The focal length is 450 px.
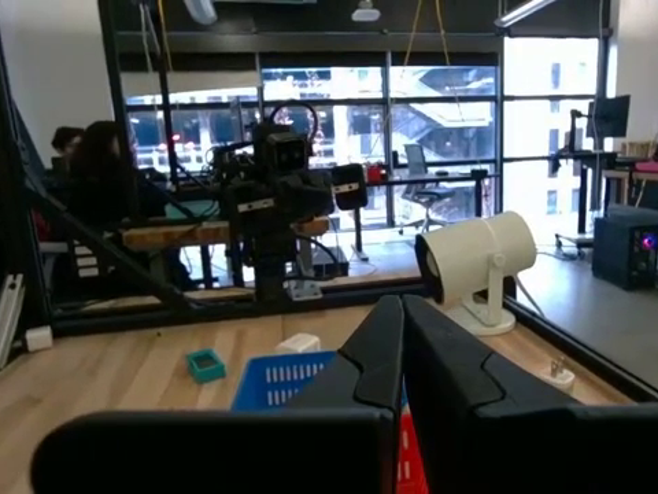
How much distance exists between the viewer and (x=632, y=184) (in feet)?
10.283

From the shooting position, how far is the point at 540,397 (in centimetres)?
5.9

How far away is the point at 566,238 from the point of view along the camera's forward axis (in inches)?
144.52

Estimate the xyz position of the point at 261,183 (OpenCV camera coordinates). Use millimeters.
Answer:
(-86, -82, 587)

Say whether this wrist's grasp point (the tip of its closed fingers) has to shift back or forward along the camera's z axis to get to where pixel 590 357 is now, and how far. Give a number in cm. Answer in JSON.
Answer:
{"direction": "forward", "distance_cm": 39.6}

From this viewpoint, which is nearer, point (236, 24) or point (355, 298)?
point (355, 298)

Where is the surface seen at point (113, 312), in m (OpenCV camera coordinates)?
(-0.359, 0.109, 0.778)

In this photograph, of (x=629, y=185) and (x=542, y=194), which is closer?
(x=629, y=185)

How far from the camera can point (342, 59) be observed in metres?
4.078

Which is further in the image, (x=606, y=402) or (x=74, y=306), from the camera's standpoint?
(x=74, y=306)

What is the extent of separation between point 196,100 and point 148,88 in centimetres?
47.9

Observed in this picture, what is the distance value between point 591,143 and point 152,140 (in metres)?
3.570

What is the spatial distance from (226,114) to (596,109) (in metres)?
3.042

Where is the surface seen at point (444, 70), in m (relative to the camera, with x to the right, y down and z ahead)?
(1.112, -1.690, 4.188)

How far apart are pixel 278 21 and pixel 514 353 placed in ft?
13.482

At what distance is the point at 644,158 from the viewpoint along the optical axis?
125.72 inches

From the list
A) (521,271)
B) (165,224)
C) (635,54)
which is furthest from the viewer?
(635,54)

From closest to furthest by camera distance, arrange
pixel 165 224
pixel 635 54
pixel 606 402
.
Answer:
pixel 606 402, pixel 165 224, pixel 635 54

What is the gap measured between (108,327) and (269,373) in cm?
38.9

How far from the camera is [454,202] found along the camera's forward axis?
4270 millimetres

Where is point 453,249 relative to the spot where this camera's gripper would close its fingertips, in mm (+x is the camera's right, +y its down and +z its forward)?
(151, -15, 495)

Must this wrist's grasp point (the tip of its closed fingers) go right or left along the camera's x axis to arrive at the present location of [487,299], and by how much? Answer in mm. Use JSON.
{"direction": "right", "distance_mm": 213}

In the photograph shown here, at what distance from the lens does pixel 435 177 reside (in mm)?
4143

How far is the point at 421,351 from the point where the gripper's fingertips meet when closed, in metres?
0.026

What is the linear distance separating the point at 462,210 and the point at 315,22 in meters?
2.209

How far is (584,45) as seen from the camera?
4186mm

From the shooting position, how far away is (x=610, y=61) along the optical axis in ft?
13.541
